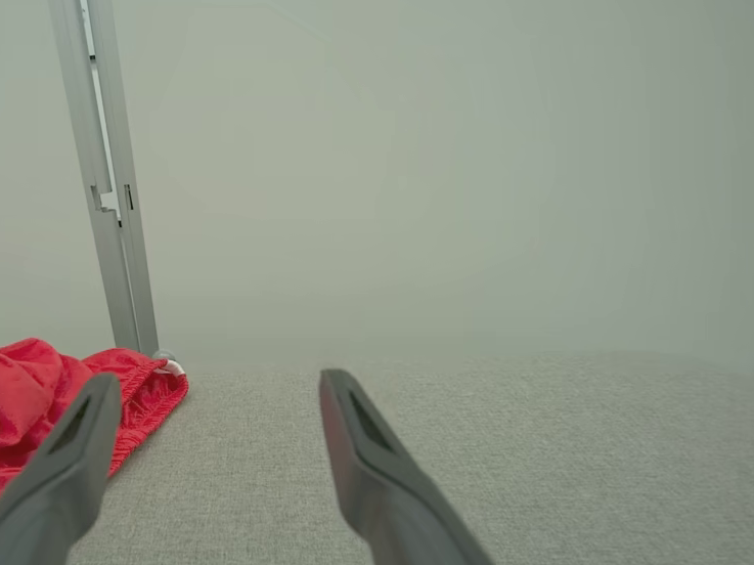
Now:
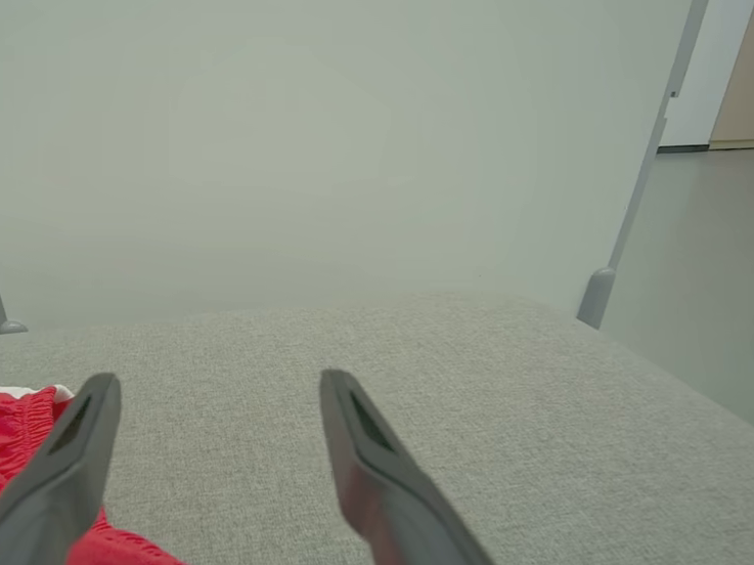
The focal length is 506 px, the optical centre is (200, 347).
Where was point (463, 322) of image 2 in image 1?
[647, 387]
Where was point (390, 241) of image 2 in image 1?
[547, 294]
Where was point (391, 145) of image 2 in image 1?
[554, 199]
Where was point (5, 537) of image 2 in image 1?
on the gripper
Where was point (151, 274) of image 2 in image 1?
[296, 314]
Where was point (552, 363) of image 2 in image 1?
[752, 437]
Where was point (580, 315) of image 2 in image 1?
out of view
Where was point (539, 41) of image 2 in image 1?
[725, 96]
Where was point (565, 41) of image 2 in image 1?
out of view
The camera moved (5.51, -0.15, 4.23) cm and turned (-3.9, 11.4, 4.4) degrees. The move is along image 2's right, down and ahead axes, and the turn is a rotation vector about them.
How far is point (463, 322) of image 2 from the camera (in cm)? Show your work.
In image 1: (647, 387)
Lens distortion: too large to triangulate
Estimated depth ≈ 40.6 cm
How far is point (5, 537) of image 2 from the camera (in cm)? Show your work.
In image 1: it moves with the camera, so can't triangulate
Estimated depth ≈ 6.9 cm
